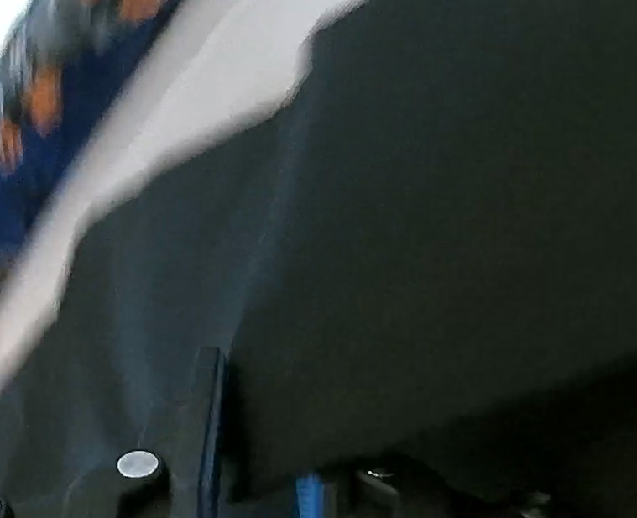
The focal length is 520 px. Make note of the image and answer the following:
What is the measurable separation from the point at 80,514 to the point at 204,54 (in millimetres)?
356

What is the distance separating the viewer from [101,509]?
0.217 feet

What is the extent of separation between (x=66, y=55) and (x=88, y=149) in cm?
12.0

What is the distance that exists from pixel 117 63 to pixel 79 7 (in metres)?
0.077

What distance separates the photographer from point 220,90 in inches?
12.16

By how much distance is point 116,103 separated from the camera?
1.772 ft

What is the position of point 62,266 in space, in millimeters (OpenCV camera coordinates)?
(-251, 9, 466)

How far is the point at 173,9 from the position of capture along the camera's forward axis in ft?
1.598

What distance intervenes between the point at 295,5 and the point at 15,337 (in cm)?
50.0

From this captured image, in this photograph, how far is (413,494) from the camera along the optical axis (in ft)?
0.249

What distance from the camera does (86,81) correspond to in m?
0.512

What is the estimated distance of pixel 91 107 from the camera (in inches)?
21.11

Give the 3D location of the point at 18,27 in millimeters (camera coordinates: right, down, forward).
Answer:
(-402, -317, 567)

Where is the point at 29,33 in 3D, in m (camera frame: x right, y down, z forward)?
(-0.341, -0.272, 0.507)

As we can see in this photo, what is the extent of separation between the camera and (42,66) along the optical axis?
1.652 ft

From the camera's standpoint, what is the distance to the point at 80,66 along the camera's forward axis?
0.499 m

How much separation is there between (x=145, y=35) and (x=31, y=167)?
9.47 inches

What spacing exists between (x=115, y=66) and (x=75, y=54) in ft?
0.159
